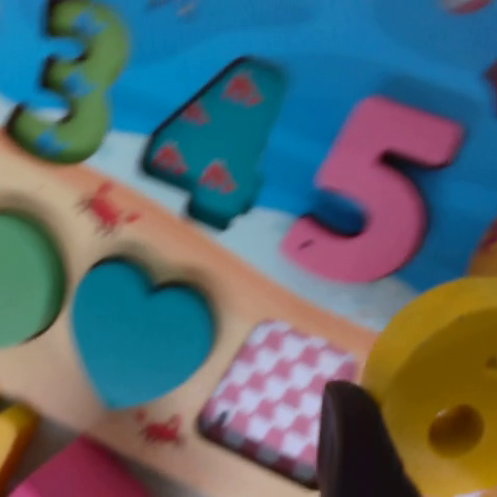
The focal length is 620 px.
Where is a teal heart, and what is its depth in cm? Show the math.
Pixel: (136, 332)
Endpoints: (108, 260), (172, 389)
Size in the image = √((172 - 108)² + (389 - 260)²) = 144 px
Real size ≈ 3.3 cm
Depth = focal length × real size / size in the image = 620 × 3.3 / 144 = 14.2 cm
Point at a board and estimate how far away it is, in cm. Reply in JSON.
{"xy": [171, 72], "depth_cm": 14.0}
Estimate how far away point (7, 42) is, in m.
0.15
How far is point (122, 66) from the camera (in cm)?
14.3
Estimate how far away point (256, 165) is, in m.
0.14
